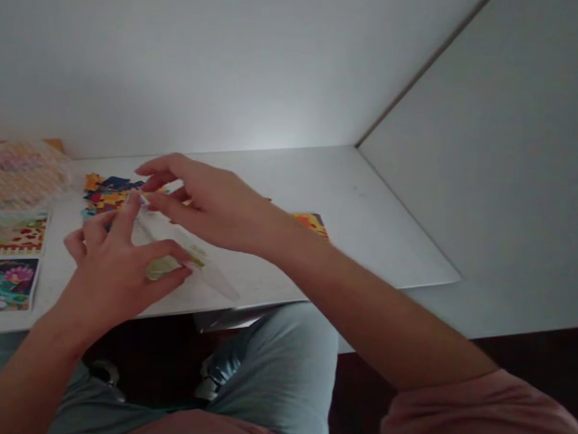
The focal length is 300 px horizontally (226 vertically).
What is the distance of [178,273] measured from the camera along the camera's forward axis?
27.6 centimetres

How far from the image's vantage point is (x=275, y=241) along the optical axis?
0.794ft

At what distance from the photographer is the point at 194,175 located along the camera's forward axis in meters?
0.24

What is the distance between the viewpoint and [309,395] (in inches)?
18.10

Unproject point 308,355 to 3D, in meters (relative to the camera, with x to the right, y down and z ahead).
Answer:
(0.038, 0.302, 0.496)

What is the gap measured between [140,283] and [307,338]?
392 millimetres

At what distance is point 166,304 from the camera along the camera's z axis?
412 millimetres

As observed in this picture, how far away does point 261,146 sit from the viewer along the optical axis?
68.1 centimetres

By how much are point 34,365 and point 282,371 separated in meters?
0.42

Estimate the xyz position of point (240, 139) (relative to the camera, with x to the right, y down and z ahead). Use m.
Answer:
(-0.102, -0.205, 0.658)

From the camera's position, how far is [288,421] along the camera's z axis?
0.42m

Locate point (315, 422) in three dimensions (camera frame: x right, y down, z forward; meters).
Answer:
(0.053, 0.425, 0.447)

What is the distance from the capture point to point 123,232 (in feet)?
0.82

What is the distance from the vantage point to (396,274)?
61.2 centimetres
